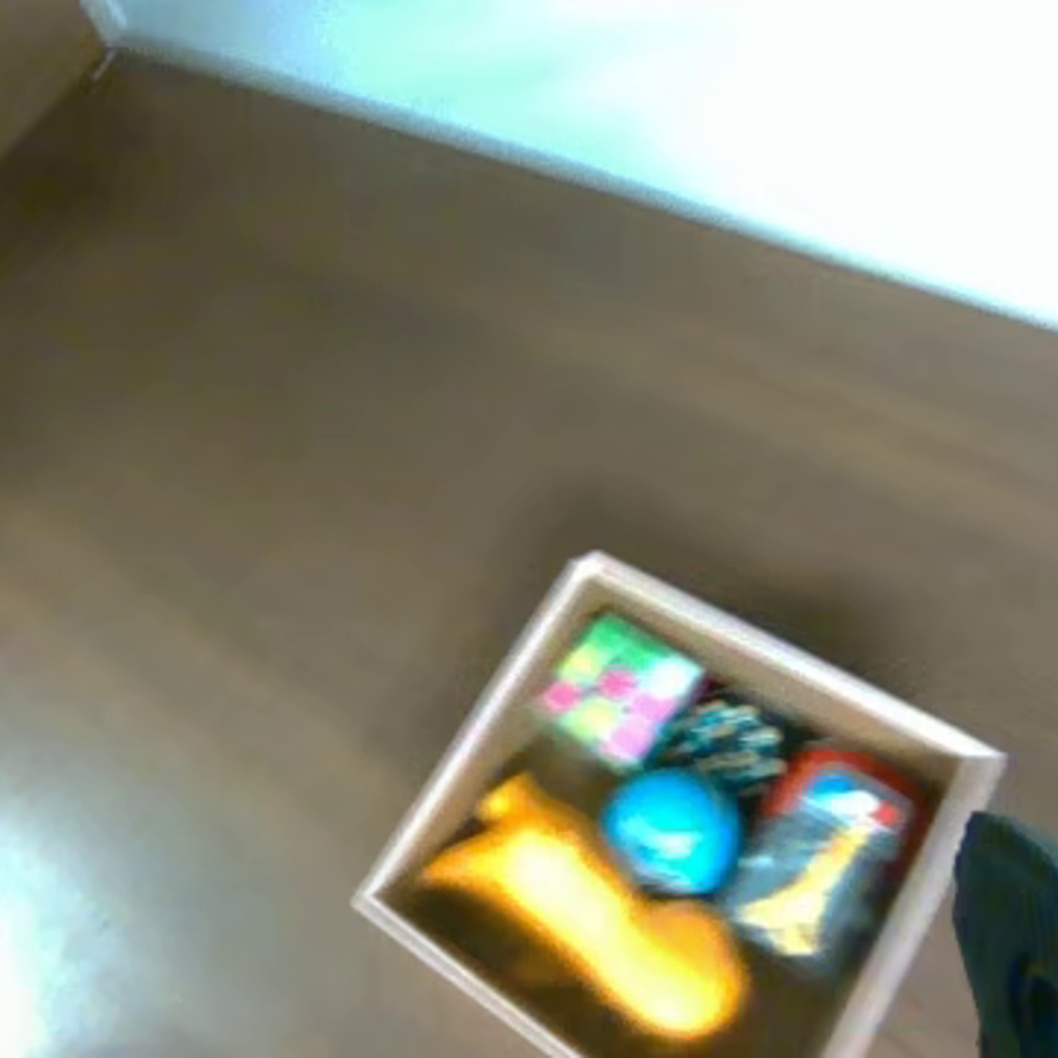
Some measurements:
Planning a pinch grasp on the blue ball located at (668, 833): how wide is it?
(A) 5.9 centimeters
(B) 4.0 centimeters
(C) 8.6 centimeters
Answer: (A)
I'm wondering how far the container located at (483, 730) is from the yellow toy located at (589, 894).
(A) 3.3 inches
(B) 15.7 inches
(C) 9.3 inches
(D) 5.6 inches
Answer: (A)
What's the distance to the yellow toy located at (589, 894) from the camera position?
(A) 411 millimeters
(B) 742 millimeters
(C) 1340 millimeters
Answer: (A)
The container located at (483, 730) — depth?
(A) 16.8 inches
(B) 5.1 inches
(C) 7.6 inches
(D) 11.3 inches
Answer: (A)
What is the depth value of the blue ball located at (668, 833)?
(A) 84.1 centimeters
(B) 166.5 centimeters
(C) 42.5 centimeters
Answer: (C)
